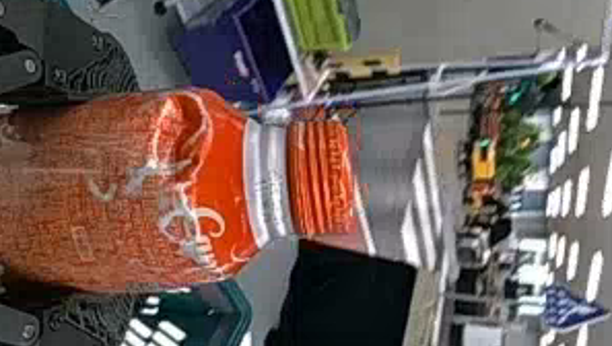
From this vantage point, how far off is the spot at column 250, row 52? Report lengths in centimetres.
179.8 centimetres
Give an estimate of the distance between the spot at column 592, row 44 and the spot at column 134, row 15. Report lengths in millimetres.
1753 millimetres
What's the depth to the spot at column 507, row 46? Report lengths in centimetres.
188.1 centimetres
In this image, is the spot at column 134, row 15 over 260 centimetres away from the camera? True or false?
False
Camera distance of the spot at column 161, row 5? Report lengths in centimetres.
185.6 centimetres
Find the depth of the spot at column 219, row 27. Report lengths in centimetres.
167.1 centimetres
